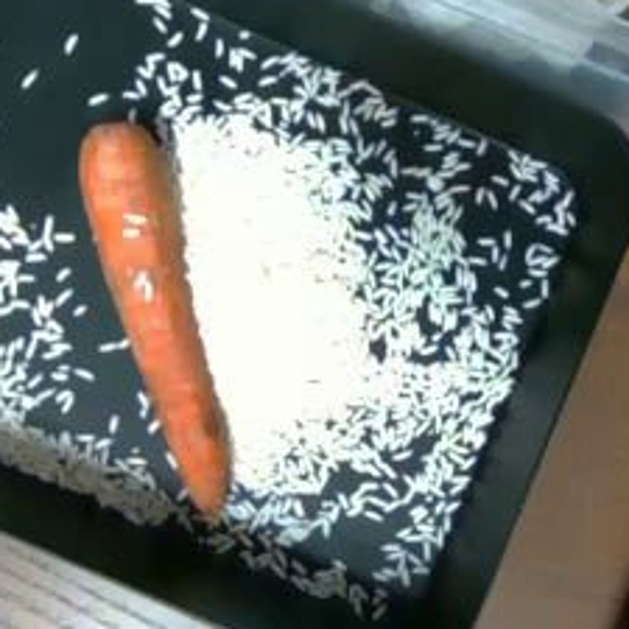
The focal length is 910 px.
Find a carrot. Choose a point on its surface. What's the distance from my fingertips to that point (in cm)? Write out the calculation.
Where the fingertips would meet: at (388, 574), depth ≈ 9.5 cm
Carrot: at (127, 185), depth ≈ 28.5 cm
Ahead = object depth - fingertip depth = 28.5 - 9.5 = 19.0 cm
Right of the fingertips ≈ -8.4 cm
Down from the fingertips ≈ -5.5 cm
Total distance = √(ahead² + right² + down²) = √(19.0² + (-8.4)² + (-5.5)²) = 21.5 cm
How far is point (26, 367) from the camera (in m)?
0.302
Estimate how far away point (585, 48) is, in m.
0.248
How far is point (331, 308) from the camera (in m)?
0.311
